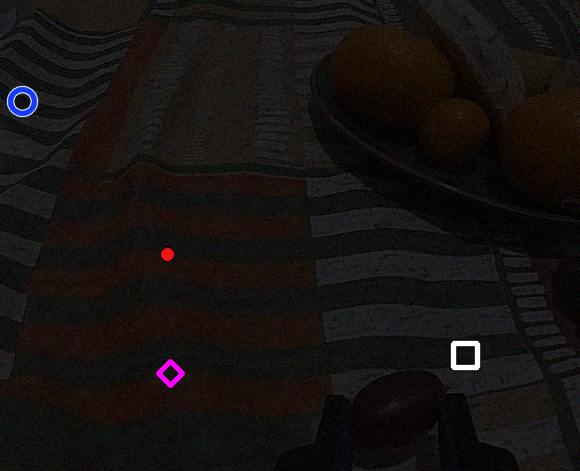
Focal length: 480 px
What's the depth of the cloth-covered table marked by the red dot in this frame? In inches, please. roughly 6.9 inches
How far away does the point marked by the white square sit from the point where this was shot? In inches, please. roughly 6.1 inches
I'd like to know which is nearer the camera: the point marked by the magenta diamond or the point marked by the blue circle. the point marked by the magenta diamond
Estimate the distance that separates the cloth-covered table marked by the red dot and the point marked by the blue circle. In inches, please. roughly 6.1 inches
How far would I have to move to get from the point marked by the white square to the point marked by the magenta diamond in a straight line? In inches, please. roughly 4.0 inches
